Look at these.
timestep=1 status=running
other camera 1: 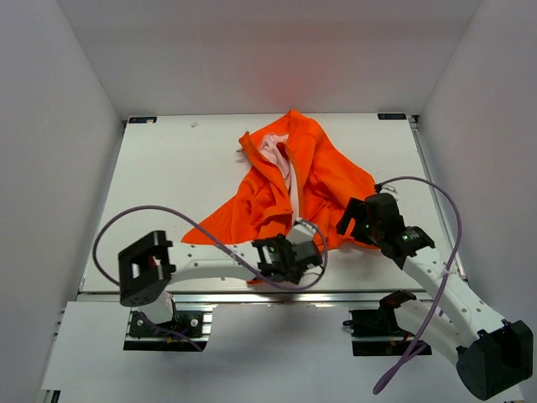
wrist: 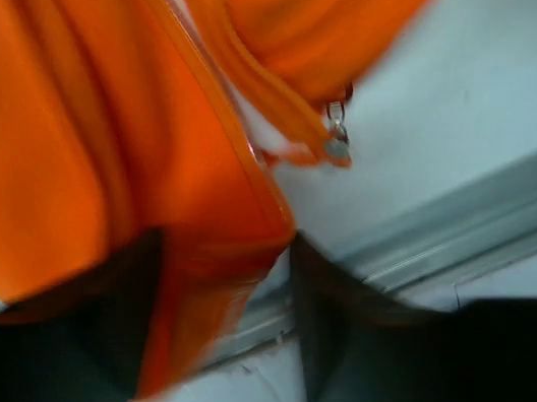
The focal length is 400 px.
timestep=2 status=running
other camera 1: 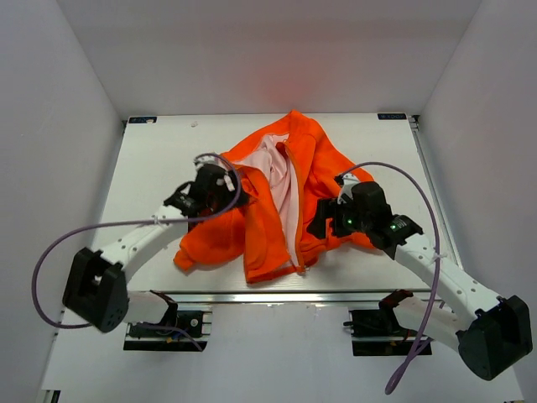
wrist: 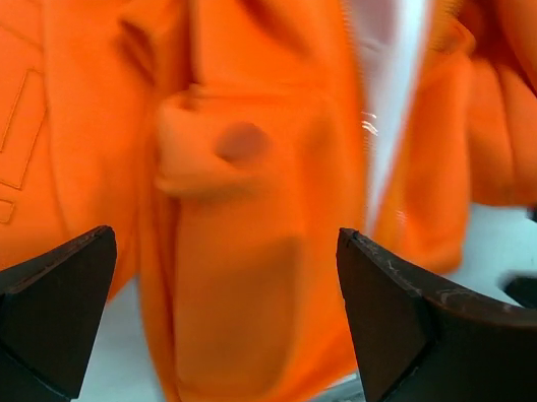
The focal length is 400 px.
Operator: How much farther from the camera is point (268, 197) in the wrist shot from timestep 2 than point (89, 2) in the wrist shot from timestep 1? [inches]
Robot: 3 inches.
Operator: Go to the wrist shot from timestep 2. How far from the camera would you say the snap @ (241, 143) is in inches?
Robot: 8 inches.
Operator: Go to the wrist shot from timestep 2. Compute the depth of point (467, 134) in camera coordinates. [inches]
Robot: 13 inches.
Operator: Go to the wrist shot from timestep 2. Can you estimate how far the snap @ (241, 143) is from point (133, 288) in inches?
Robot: 5 inches.
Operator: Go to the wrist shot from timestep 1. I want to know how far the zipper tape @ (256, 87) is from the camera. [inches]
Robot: 5 inches.
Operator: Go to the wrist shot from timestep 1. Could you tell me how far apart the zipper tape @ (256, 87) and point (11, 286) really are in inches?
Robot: 5 inches.
